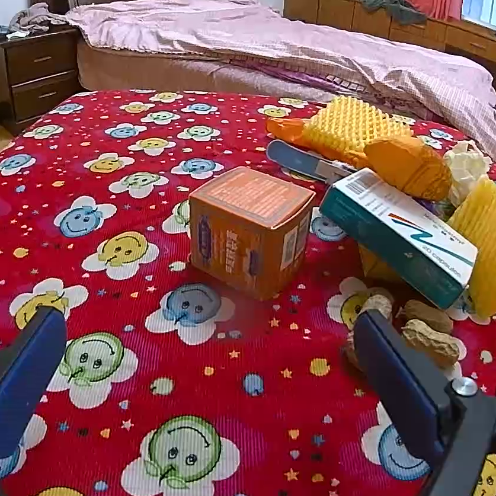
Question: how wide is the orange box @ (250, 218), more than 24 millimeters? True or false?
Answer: true

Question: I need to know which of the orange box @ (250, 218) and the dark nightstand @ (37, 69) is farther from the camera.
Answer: The dark nightstand is more distant.

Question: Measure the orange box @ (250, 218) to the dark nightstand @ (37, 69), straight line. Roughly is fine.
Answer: Best guess: 181 centimeters.

